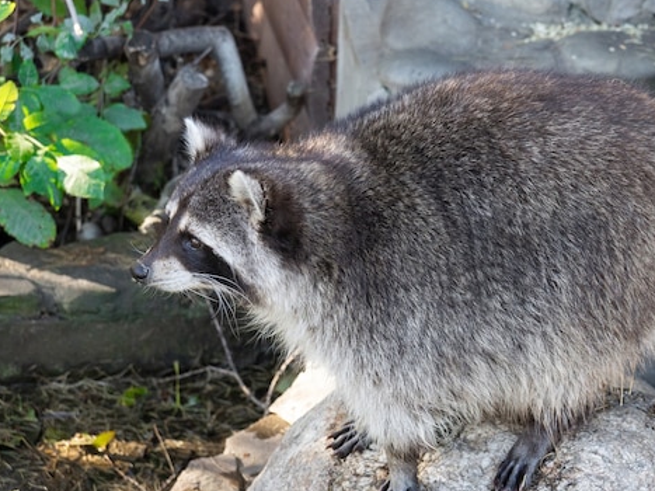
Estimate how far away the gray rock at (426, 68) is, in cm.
401.6
